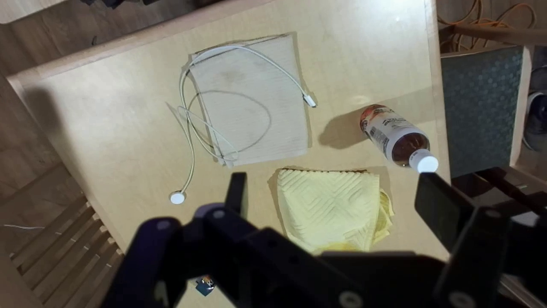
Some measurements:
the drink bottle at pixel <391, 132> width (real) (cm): 6.6
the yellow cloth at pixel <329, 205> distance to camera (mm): 635
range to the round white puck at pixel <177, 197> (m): 0.657
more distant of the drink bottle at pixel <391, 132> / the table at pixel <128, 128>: table
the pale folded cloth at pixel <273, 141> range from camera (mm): 609
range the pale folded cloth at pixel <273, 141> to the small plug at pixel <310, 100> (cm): 10.4
